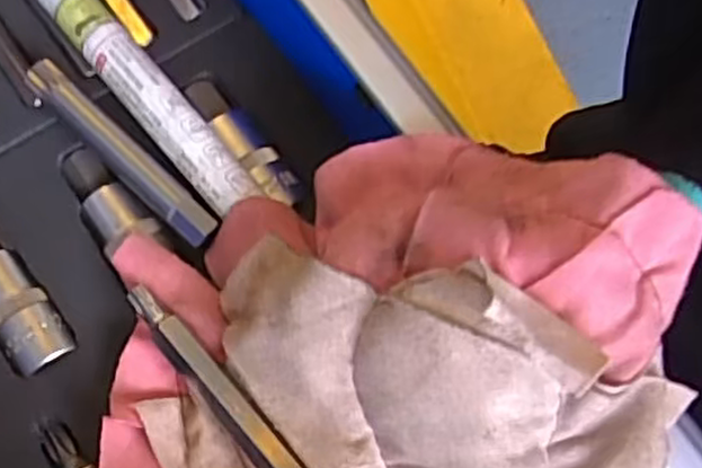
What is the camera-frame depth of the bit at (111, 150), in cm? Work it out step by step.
Opposite edges: (33, 64), (208, 240)
True span parallel to the image plane: about 7.5 cm
Span in pixels = sqrt((208 - 33)^2 + (240 - 64)^2) = 248 px
Focal length: about 800 px
Distance from the camera = focal length * true span / span in pixels = 800 * 7.5 / 248 = 24.2 cm
